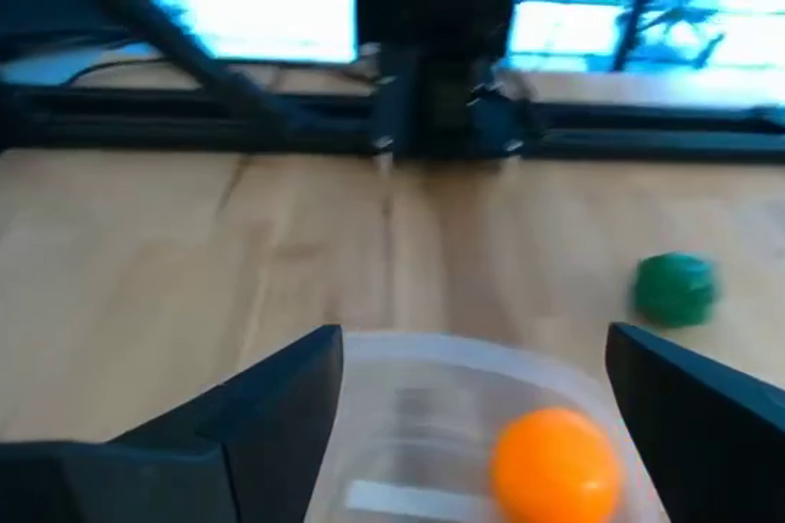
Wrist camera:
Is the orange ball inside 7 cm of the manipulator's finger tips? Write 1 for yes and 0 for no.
0
